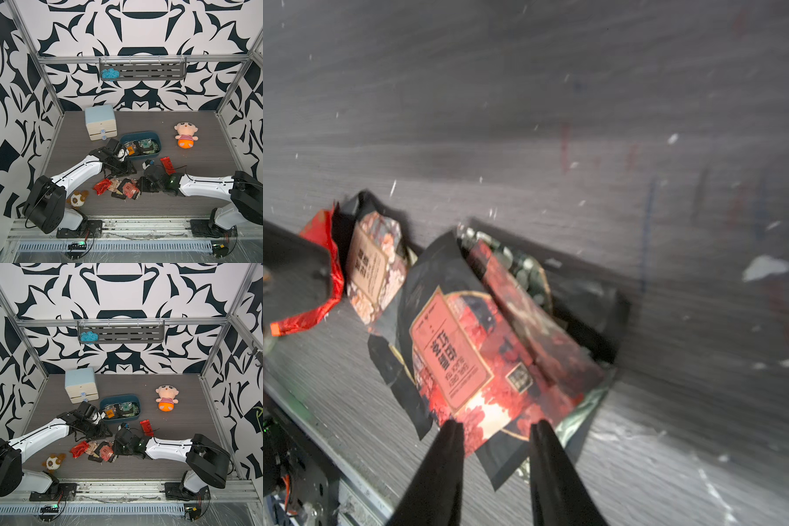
The gripper tips — how far from the orange-labelled sachet at (451, 360) in cm? Roughly is fine. Reply in plain English. 4cm in a straight line.
